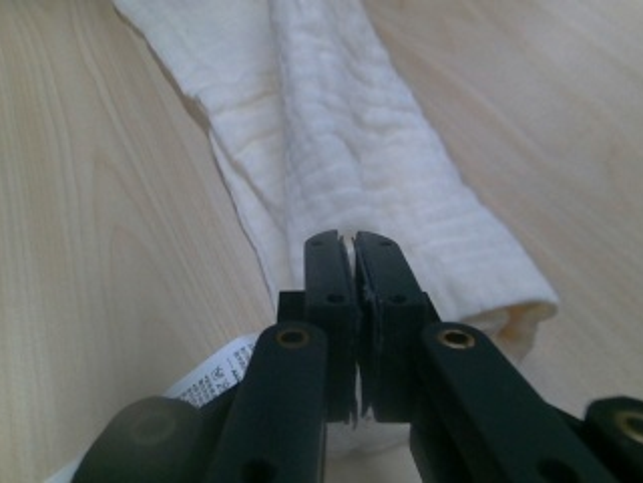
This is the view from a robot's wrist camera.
Where in the image do you see a label, and how far from the camera (in m)?
=> 218,375, 0.134 meters
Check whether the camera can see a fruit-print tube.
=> no
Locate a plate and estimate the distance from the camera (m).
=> not in the image
